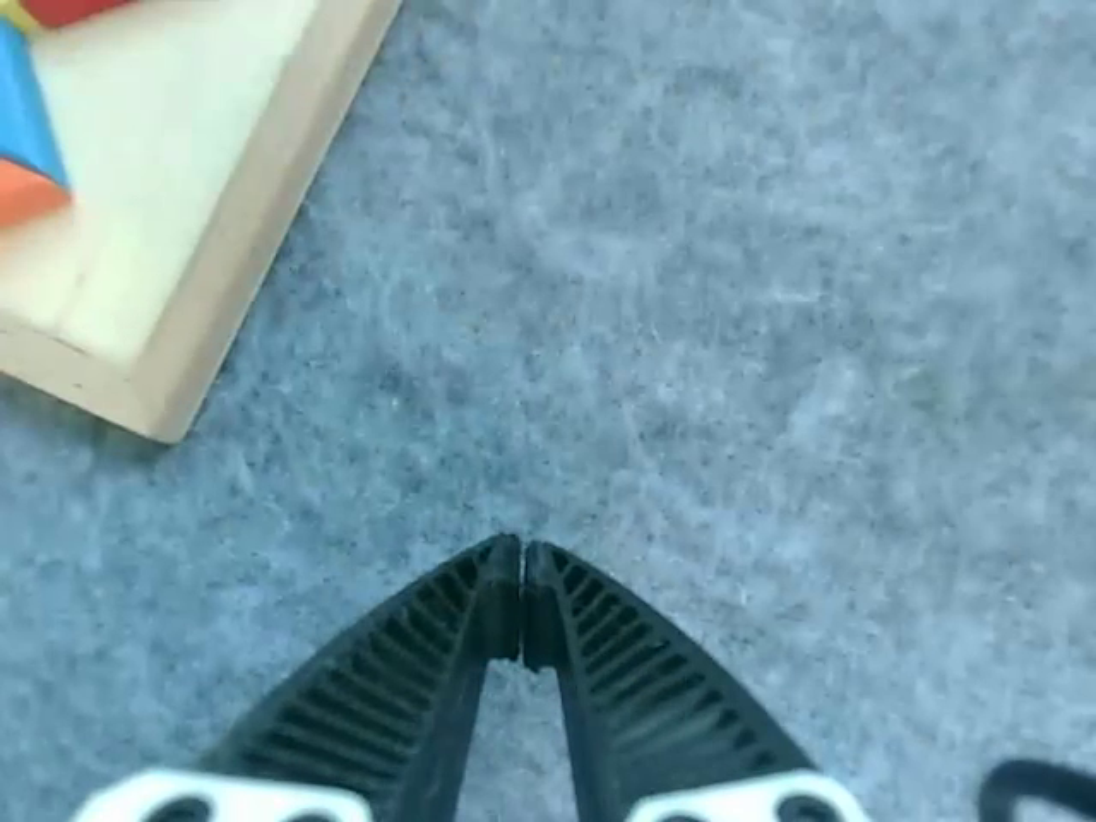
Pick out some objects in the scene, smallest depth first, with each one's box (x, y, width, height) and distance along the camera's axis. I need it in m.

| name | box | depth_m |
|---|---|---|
| blue toy block | [0, 19, 68, 169] | 0.137 |
| orange toy block | [0, 159, 70, 67] | 0.137 |
| wooden tray | [0, 0, 399, 442] | 0.143 |

